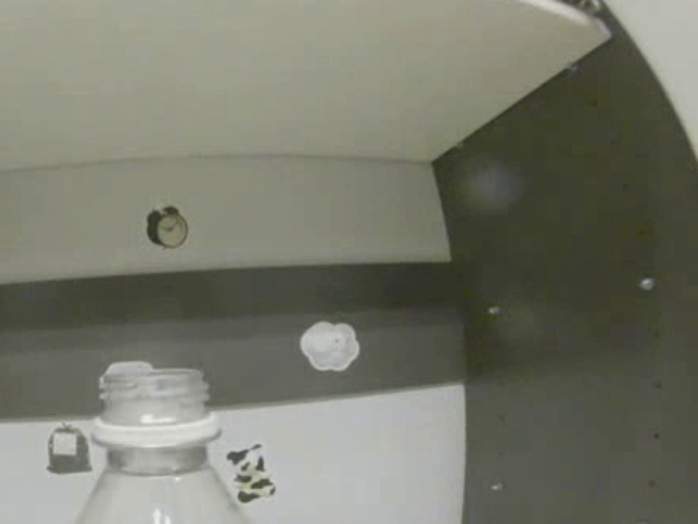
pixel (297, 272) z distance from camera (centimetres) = 40
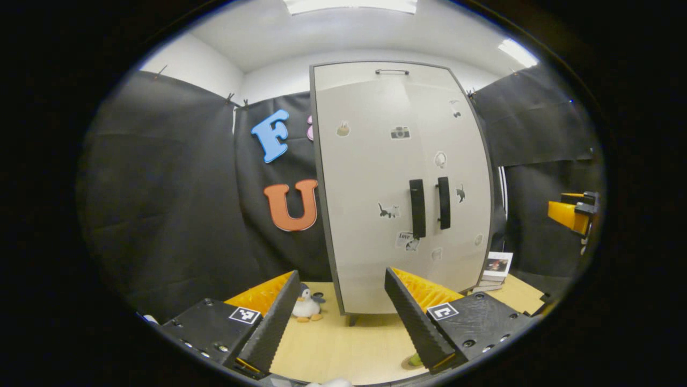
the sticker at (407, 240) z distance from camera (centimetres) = 41
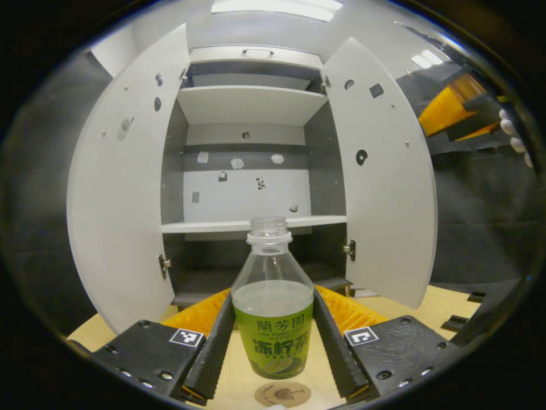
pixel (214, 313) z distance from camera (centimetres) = 10
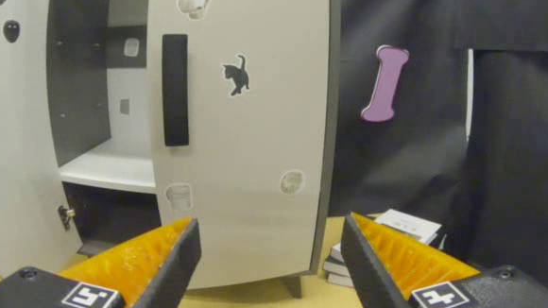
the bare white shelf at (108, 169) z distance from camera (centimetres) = 53
